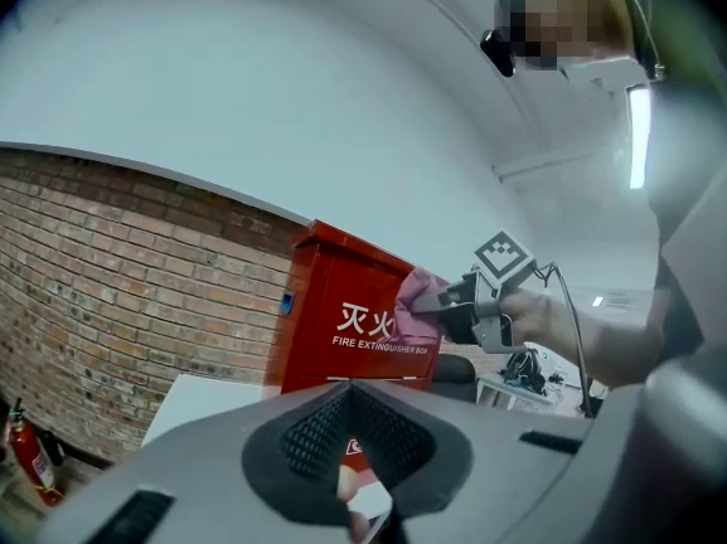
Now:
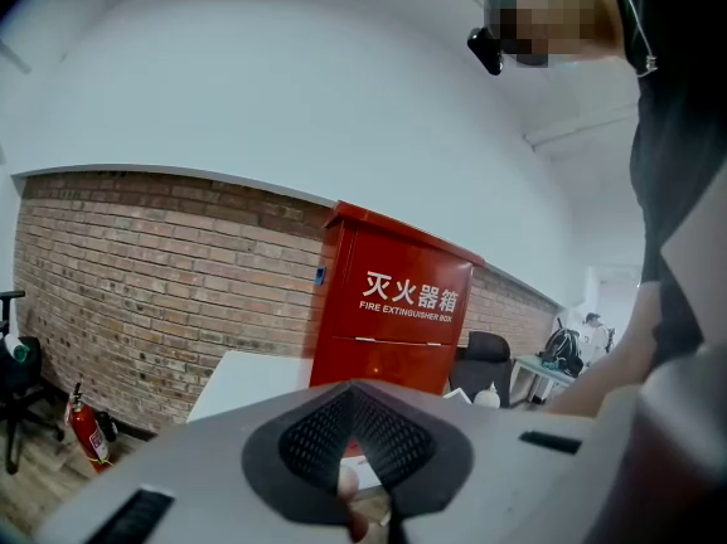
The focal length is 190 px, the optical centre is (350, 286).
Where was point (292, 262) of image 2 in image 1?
[256, 279]
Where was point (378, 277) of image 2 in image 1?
[354, 309]
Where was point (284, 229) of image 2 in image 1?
[248, 243]
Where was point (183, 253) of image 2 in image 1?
[136, 260]
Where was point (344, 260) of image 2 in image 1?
[318, 286]
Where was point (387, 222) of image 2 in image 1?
[367, 248]
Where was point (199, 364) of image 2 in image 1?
[149, 387]
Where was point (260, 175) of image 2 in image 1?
[228, 182]
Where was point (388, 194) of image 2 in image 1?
[362, 215]
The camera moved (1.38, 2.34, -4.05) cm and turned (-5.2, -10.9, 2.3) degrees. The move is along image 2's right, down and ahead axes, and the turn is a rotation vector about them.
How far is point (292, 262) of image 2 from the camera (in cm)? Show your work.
Same point in image 1: (256, 279)
Lens distortion: small
Without the rotation = (256, 279) rotated by (5.2, 10.9, -2.3) degrees = (297, 266)
Parallax in x = 297 - 292 = 5 px, too small to triangulate
Depth ≈ 78.1 cm
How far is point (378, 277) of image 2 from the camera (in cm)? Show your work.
Same point in image 1: (354, 309)
Lens distortion: small
Without the rotation = (354, 309) rotated by (5.2, 10.9, -2.3) degrees = (391, 291)
Parallax in y = 291 - 277 = 14 px
Pixels from centre = 291 - 286 = 5 px
Depth = (focal length · move down - pixels from centre · move ahead) / parallax = (190 · 2.34 - 5 · (-4.05)) / 14 = (444.6 - (-20.25)) / 14 = 464.85 / 14 = 33.2 cm
